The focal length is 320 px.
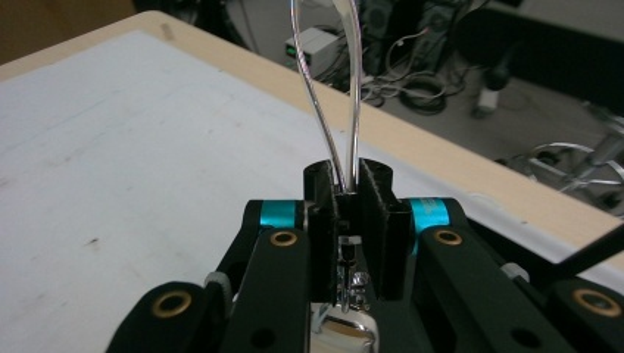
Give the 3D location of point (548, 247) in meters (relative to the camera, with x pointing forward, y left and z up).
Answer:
(0.276, -0.206, -0.063)

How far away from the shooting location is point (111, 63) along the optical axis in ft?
1.42

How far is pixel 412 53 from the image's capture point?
160.2 centimetres

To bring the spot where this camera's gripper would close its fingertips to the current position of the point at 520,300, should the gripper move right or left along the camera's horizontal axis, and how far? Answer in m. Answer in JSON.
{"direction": "right", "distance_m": 0.024}

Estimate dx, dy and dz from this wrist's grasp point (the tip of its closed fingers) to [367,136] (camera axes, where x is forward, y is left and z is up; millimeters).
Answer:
(259, -56, 53)

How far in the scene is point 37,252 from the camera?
258mm

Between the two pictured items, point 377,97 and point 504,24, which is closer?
point 504,24

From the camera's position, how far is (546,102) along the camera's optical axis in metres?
1.60

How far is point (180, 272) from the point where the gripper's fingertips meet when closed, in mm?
192

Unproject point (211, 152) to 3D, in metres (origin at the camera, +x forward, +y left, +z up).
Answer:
(0.336, 0.105, 0.025)

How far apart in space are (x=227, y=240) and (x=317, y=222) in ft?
0.69

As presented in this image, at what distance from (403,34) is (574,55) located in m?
1.57

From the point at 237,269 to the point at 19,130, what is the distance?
41.6 centimetres

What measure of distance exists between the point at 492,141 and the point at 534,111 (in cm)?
37.7

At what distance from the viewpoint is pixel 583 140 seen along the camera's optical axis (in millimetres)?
1428

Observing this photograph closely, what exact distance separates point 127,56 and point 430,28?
4.639ft

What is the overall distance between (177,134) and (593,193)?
143.8 centimetres

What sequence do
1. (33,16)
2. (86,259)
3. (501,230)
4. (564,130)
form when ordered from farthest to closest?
(564,130)
(33,16)
(501,230)
(86,259)

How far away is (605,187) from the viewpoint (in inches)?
45.04

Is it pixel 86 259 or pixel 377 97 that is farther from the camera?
pixel 377 97

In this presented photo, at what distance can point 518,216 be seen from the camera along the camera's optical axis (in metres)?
0.30

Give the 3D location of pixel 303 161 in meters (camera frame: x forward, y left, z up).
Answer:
(0.333, 0.008, 0.016)

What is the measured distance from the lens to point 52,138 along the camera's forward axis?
1.116 feet

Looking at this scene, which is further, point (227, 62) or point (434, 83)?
point (434, 83)

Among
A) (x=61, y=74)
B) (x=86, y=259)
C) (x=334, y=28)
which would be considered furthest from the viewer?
(x=334, y=28)

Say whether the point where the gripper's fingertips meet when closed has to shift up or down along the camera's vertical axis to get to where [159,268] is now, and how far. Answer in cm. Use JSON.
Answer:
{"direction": "down", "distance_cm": 6.7}

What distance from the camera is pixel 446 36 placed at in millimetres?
1476
